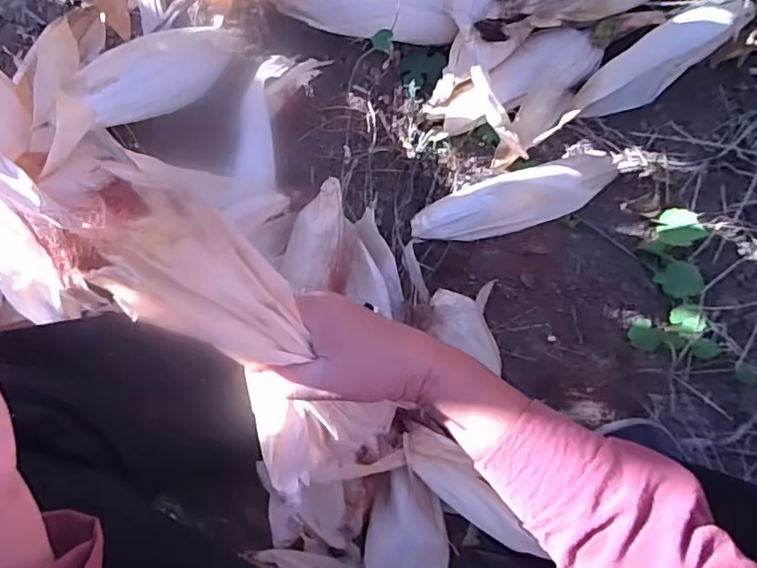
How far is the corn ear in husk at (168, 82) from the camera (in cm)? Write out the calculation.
Edge pixels: (74, 96), (245, 40)
True size: about 21.1 cm
Size in the image = sqrt((245 - 74)^2 + (96 - 40)^2) = 180 px
Focal length: about 550 px
Distance = focal length * true size / size in the image = 550 * 21.1 / 180 = 64.5 cm
